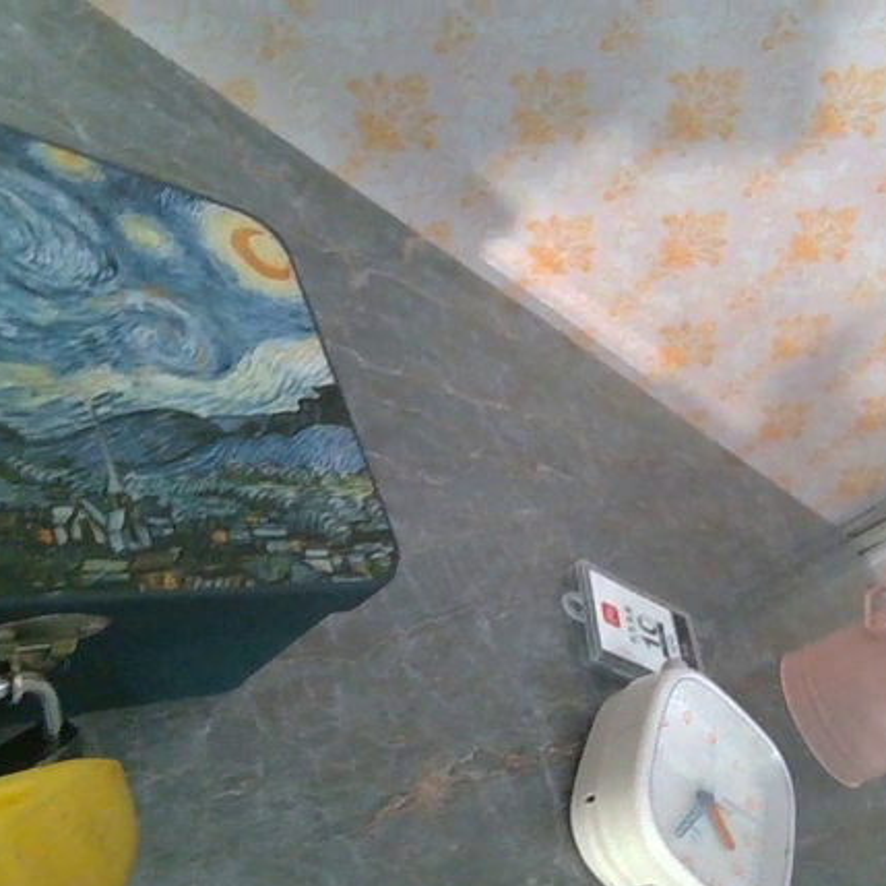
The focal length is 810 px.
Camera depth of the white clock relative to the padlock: farther.
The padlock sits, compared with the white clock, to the left in the photo.
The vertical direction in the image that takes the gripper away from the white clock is up.
